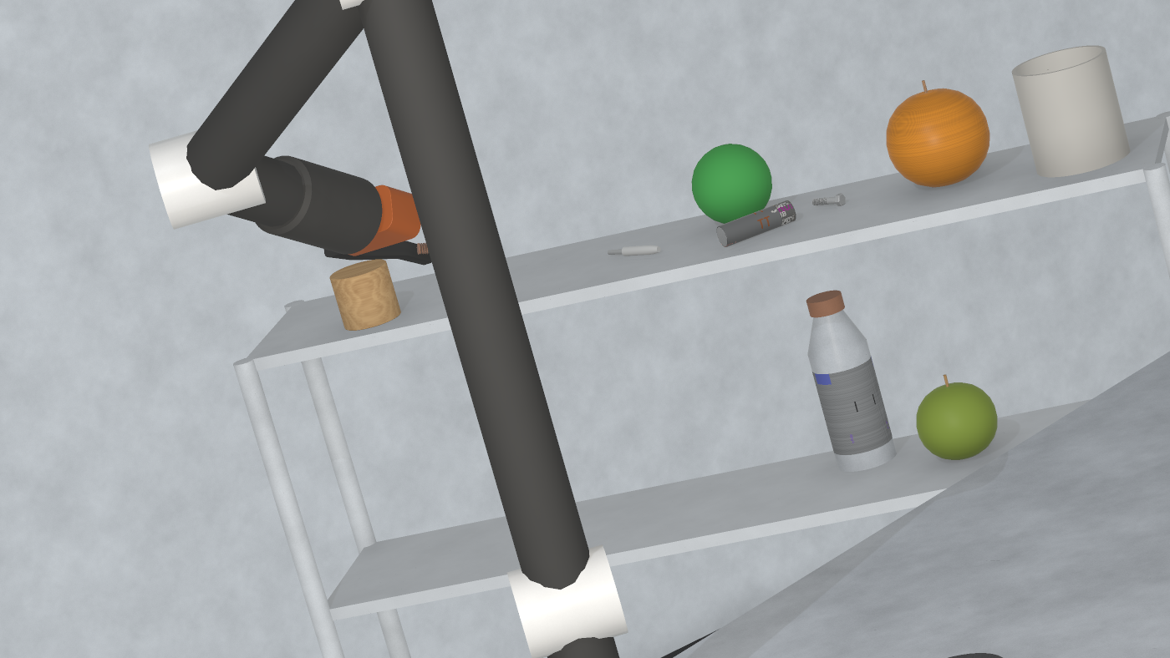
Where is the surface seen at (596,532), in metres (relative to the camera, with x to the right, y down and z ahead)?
(0.010, 0.172, 3.487)

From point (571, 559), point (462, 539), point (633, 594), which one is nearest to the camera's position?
point (571, 559)

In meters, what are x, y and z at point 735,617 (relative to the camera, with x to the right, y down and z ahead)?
(0.194, 0.373, 5.333)

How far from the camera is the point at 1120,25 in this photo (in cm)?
560.4

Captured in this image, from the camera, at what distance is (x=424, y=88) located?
238.4 centimetres

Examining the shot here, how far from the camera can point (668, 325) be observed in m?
5.246

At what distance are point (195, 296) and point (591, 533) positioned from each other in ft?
4.880

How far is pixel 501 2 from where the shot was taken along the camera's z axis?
508.1 centimetres

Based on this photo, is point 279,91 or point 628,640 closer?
point 279,91

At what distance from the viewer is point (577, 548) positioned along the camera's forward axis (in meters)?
2.473

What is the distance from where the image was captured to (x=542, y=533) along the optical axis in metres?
2.462

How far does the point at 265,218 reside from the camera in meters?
2.633

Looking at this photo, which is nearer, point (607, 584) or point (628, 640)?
point (607, 584)

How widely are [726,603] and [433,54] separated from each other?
2997 millimetres

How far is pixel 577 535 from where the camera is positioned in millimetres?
2474

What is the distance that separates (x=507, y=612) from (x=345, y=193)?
2.514 metres

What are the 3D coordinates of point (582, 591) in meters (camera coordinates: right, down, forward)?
(-0.001, 0.157, 2.471)

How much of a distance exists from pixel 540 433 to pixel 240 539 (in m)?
2.527

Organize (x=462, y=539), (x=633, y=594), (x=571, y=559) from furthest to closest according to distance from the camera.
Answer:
(x=633, y=594)
(x=462, y=539)
(x=571, y=559)

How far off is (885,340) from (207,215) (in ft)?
9.547

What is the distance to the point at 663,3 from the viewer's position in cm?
520.8

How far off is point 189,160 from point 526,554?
0.335 metres

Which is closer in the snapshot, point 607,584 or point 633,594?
point 607,584
